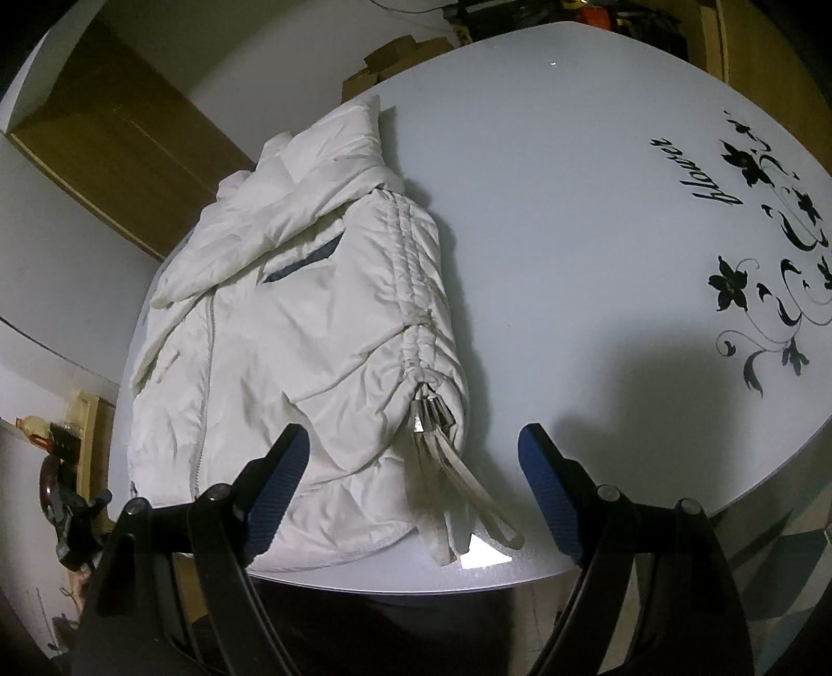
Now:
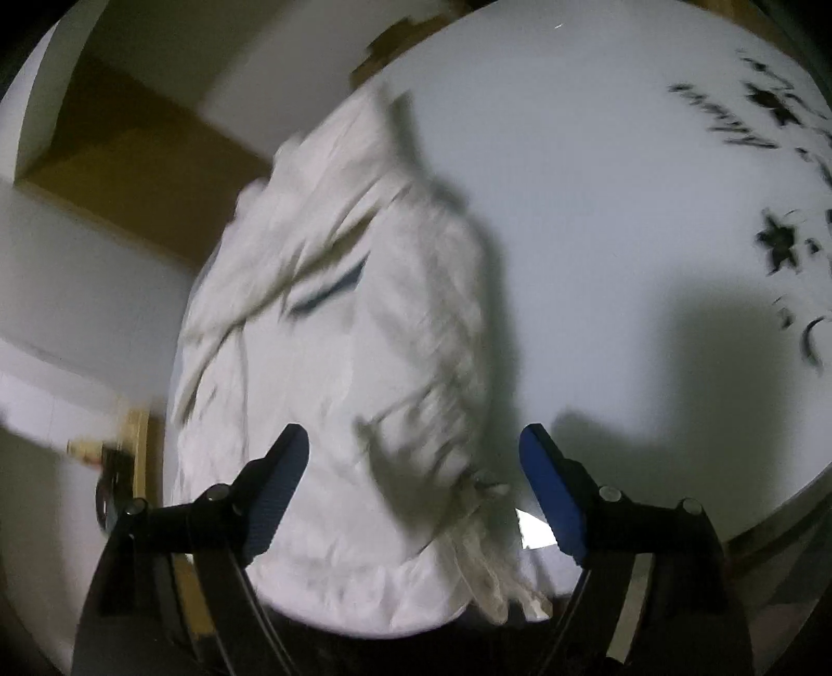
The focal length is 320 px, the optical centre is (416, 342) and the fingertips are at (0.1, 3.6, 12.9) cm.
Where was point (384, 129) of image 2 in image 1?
[373, 133]
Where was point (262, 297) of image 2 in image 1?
[243, 265]
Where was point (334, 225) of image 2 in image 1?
[319, 205]
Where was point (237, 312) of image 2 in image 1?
[215, 278]
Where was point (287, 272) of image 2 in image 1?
[270, 242]
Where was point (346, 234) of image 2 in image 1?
[328, 213]
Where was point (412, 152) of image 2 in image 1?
[388, 159]
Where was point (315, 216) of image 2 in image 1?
[303, 196]
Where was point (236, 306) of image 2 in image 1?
[216, 272]
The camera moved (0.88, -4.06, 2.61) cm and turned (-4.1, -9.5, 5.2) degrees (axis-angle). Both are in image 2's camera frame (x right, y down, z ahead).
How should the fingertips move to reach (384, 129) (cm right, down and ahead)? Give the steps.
In image 1: (373, 133)
Lens distortion: too large to triangulate
Depth by eye ≈ 24.6 cm
Right of the camera ≈ -3.0 cm
Down from the camera ≈ -19.8 cm
From the fingertips = (right, down, depth) - fingertips = (-3.0, -19.8, 24.6) - (0.1, 3.6, 12.9) = (-3.1, -23.4, 11.7) cm
Between the fingers? no
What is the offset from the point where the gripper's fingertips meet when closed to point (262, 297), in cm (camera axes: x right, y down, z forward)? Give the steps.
In image 1: (243, 265)
Lens distortion: too large to triangulate
Depth by eye ≈ 26.8 cm
Right of the camera ≈ -14.3 cm
Down from the camera ≈ -4.2 cm
From the fingertips = (right, down, depth) - fingertips = (-14.3, -4.2, 26.8) - (0.1, 3.6, 12.9) = (-14.4, -7.8, 13.9) cm
Between the fingers? no
